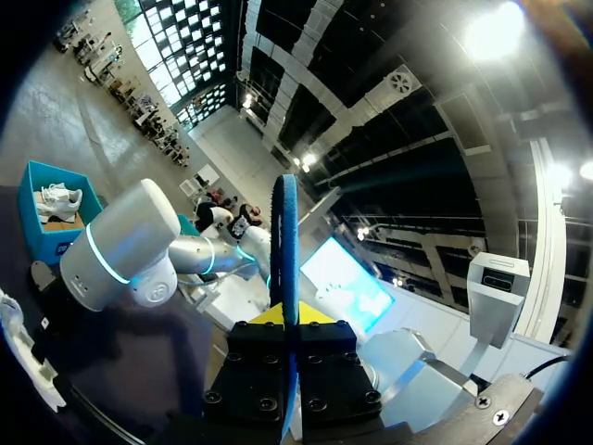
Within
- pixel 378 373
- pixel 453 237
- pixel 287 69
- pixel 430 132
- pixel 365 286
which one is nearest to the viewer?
pixel 378 373

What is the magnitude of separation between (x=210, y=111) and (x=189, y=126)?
1171 millimetres

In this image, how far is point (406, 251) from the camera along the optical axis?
5.708m

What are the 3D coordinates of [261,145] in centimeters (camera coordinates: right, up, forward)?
(-139.2, 347.9, 772.8)

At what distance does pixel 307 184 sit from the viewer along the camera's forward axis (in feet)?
26.370

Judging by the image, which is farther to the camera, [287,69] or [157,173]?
[157,173]

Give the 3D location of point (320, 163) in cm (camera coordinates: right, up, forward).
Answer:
(89.4, 222.9, 659.5)

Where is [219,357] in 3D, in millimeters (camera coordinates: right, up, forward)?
(-836, -1441, 1707)

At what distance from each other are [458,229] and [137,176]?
24.879 ft

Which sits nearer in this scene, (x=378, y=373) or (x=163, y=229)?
(x=163, y=229)

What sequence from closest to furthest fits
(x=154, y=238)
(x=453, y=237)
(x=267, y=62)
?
(x=154, y=238), (x=453, y=237), (x=267, y=62)

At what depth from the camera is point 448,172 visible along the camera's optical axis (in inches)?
119.82

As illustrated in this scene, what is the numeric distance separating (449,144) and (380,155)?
1.938m

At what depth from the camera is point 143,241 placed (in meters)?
0.180

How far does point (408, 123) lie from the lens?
316.6 cm

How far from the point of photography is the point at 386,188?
4.899 meters

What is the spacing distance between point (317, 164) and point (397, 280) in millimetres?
5408

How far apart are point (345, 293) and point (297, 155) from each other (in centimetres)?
632.0

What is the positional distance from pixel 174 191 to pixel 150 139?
9.802ft

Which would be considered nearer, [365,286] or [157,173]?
[365,286]

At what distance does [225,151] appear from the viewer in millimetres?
7252

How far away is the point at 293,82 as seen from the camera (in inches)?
174.81

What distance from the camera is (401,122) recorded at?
3279 millimetres
